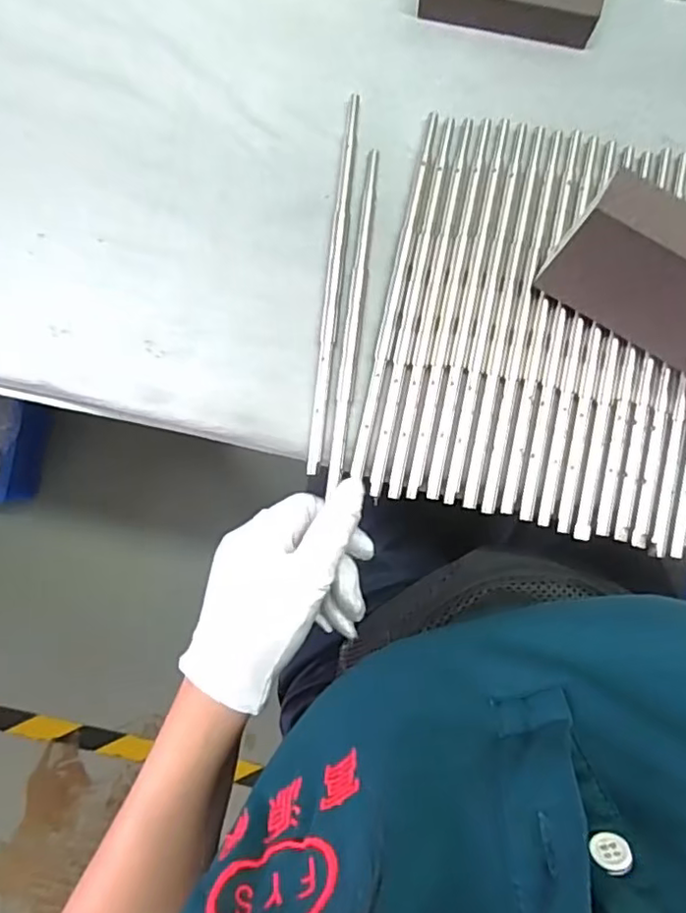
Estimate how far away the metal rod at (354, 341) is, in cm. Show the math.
Endpoints: (374, 150), (332, 490)
Actual size ≈ 18.7 cm
Size in the image = √((374 - 332)² + (490 - 150)²) = 343 px
Focal length ≈ 610 px
Distance = focal length · actual size / size in the image = 610 · 18.7 / 343 = 33.3 cm
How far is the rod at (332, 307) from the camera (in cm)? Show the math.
Endpoints: (353, 93), (313, 473)
Actual size ≈ 20.9 cm
Size in the image = √((353 - 313)² + (473 - 93)²) = 382 px
Distance = focal length · actual size / size in the image = 610 · 20.9 / 382 = 33.4 cm
